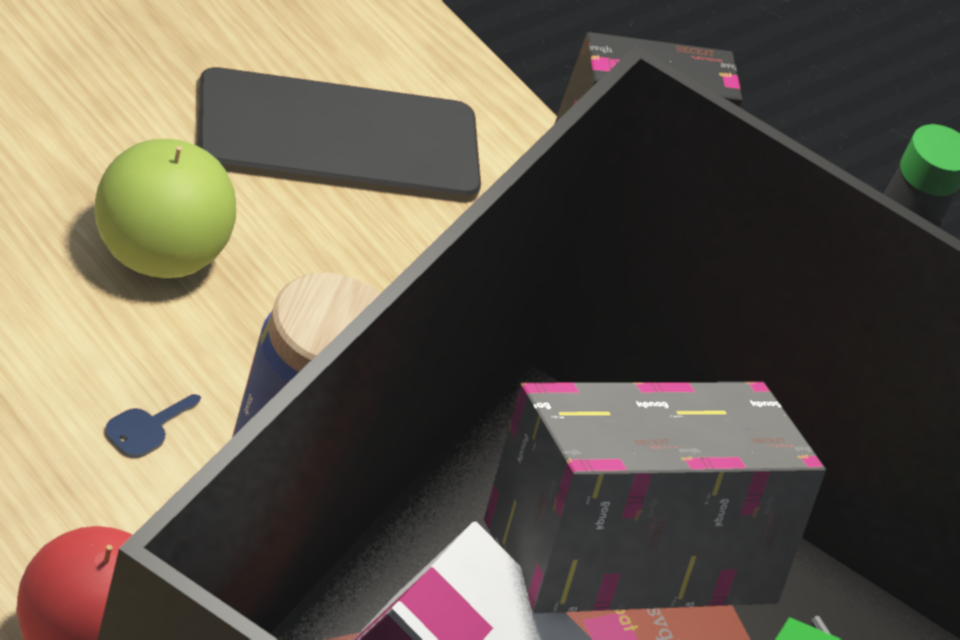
Question: Work out how far the box seen at (651, 495) is from the camera's viewpoint. Give it in meters.
Answer: 1.12

Question: Find the depth of the phone seen at (339, 134). Give it in meters.
Answer: 1.47

Question: Compute the depth of the spot at (797, 67) in camera coordinates. Give it in meters.
Answer: 2.81

Question: How much farther than the spot at (514, 428) is the spot at (253, 83) from the camera? Give it in meters.
Answer: 0.32

Question: the spot at (747, 102) or the spot at (282, 383) nearer to camera
Answer: spot at (282, 383)

Question: How long would a straight line from the phone seen at (339, 134) to the spot at (282, 383) be? Give it in meters.
Answer: 0.30

Question: Let me know the depth of the key seen at (144, 427). Give it in meters.
Answer: 1.30

